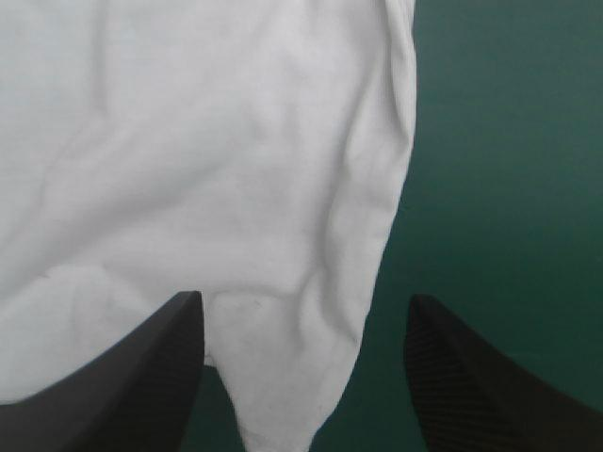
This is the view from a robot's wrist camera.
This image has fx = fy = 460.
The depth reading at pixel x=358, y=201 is 18.2 centimeters.
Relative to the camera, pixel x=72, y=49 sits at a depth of 16.6 centimeters.
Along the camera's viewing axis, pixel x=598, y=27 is 16.5 centimeters out.
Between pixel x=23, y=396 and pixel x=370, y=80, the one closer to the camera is pixel x=370, y=80.
